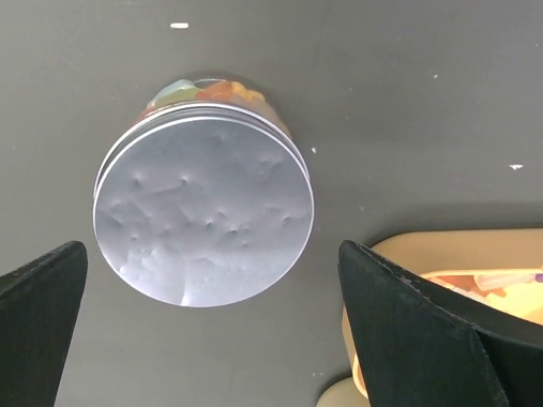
(1) Edge to edge, how wide is the round silvery lid, in inches?
Solution: About 3.2 in.
(2) camera to the round silvery lid distance pls
(in inches)
Solution: About 6.1 in.
